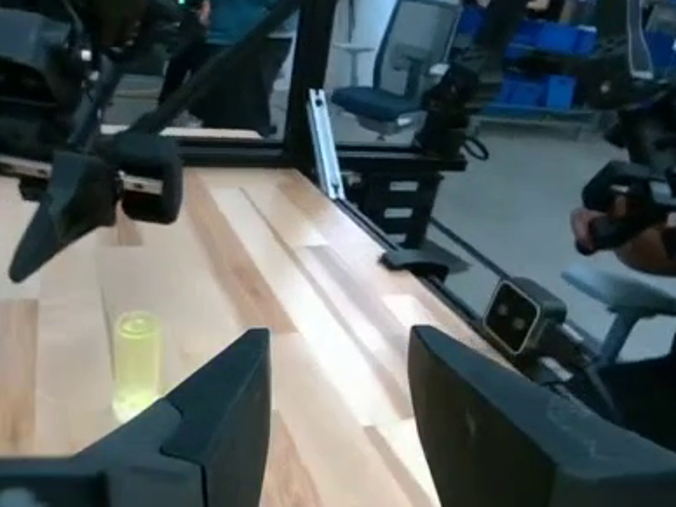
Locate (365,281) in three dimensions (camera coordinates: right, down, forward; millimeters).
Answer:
(22, 25, 503)

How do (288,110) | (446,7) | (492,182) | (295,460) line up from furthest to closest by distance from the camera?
1. (492,182)
2. (446,7)
3. (288,110)
4. (295,460)

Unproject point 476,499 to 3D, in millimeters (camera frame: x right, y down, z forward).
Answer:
(19, 34, 79)

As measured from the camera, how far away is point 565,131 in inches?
223.70

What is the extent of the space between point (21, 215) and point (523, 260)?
2573 millimetres

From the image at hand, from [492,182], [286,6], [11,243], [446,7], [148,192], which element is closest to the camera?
[148,192]

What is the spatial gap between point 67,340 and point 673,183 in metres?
0.500

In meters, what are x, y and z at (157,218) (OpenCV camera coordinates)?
(-0.120, -0.023, 0.365)

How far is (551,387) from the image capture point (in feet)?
1.333

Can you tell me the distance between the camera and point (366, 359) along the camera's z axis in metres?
0.396

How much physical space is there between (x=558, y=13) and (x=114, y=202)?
4781mm

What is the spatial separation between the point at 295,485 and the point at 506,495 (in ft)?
0.776

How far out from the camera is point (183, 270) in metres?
0.463

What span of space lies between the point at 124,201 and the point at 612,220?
1.356 feet

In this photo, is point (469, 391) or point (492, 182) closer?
point (469, 391)

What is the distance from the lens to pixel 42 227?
0.971ft

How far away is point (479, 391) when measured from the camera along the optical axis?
78 mm

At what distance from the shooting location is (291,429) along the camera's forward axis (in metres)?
0.322

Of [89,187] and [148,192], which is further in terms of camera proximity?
[148,192]

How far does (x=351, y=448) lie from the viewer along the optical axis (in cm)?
31.7

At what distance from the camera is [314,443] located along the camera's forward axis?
0.315m

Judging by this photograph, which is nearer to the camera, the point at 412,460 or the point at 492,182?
the point at 412,460

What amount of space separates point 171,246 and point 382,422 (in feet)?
0.851
